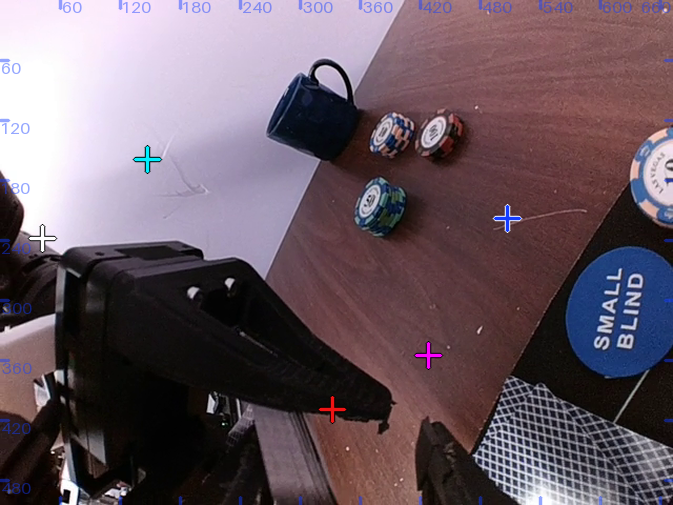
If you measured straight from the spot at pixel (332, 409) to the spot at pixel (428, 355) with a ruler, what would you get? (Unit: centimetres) 12
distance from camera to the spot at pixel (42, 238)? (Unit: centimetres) 46
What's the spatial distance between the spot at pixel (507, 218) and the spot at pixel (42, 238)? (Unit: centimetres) 66
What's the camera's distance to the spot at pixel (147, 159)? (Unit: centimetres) 47
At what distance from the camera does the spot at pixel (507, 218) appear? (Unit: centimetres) 17
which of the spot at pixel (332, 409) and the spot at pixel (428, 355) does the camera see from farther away spot at pixel (428, 355)
